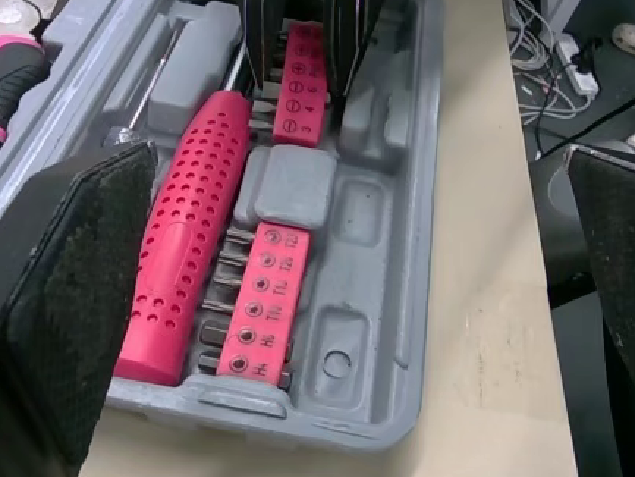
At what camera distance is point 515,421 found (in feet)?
0.574

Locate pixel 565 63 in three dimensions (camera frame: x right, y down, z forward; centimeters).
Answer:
(52.5, -36.9, 117.5)

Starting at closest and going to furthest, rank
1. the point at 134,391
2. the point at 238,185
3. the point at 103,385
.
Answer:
the point at 103,385
the point at 134,391
the point at 238,185

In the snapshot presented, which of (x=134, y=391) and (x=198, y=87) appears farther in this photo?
(x=198, y=87)

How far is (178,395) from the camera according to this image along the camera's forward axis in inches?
5.67

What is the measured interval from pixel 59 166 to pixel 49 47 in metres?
0.151

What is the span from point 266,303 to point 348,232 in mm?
41

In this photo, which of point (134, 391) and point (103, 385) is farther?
point (134, 391)

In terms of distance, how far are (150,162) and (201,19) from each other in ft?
0.476

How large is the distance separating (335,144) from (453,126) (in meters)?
0.066

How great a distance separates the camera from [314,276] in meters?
0.181

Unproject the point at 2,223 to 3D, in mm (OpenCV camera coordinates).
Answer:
(-36, -2, 65)

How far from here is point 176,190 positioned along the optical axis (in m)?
0.174

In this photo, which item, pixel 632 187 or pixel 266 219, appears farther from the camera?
pixel 266 219

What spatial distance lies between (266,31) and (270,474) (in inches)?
5.62

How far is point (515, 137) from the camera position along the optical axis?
0.809ft

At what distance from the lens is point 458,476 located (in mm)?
163

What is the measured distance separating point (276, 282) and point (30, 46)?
12.1 centimetres

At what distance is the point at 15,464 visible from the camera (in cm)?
6.3

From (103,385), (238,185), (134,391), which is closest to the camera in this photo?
(103,385)

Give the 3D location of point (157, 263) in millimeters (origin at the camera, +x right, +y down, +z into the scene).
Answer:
(-44, 7, 160)

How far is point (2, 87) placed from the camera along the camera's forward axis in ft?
0.604

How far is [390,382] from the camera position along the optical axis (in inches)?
6.45
